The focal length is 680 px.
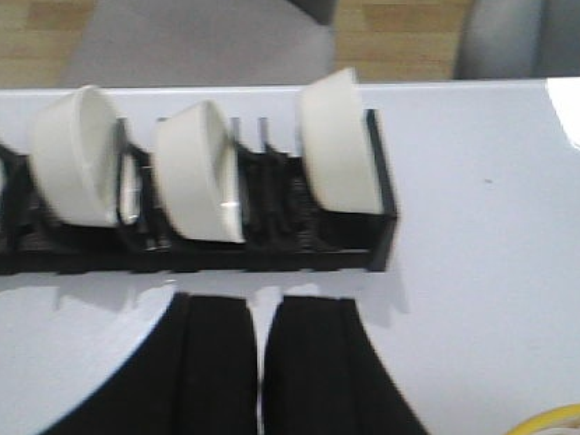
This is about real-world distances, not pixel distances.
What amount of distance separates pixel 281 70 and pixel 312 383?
112.8cm

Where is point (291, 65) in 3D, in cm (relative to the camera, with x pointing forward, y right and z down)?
(119.3, 0.2, -26.7)

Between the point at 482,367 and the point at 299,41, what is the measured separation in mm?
820

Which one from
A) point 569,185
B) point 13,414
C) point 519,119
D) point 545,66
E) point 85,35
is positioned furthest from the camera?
point 85,35

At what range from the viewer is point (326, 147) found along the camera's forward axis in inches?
20.15

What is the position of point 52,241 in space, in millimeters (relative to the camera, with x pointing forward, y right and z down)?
(567, -198, 20)

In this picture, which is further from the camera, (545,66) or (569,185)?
(545,66)

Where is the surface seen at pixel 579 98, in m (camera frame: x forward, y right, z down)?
(0.745, 0.308, -0.127)

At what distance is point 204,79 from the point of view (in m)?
1.156

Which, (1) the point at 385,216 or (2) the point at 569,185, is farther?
(2) the point at 569,185

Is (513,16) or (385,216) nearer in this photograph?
(385,216)

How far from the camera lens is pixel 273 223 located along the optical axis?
58.9 cm

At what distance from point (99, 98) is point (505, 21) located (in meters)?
0.474

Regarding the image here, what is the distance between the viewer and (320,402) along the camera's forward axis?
0.088 meters

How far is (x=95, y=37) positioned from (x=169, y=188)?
79.6 cm

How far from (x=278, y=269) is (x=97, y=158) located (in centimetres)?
17.7

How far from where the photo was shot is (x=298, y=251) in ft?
1.887

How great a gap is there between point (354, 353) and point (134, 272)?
1.648ft

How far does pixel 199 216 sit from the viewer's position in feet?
1.733

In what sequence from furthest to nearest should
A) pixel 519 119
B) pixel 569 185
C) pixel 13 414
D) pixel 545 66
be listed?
pixel 545 66
pixel 519 119
pixel 569 185
pixel 13 414

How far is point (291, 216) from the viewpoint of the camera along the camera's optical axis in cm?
59.8

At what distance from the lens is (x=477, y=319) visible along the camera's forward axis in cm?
57.6

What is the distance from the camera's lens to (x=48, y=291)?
1.853 feet
